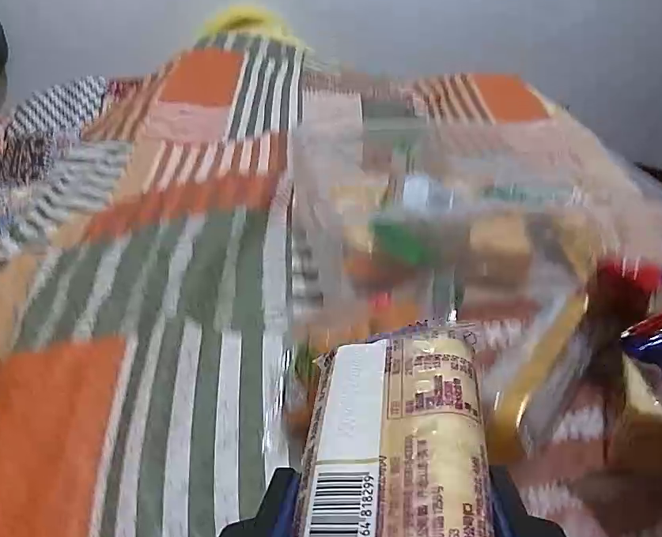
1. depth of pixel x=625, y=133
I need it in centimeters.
It's about 192.1 centimeters away.
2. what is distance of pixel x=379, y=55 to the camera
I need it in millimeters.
Roughly 1631 millimeters.
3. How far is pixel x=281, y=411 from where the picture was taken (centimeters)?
Around 23.3 centimeters.
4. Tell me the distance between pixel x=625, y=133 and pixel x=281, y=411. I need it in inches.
I'd say 90.5 inches.
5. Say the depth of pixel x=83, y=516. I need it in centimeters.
It's about 18.2 centimeters away.
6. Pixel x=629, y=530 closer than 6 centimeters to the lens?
no
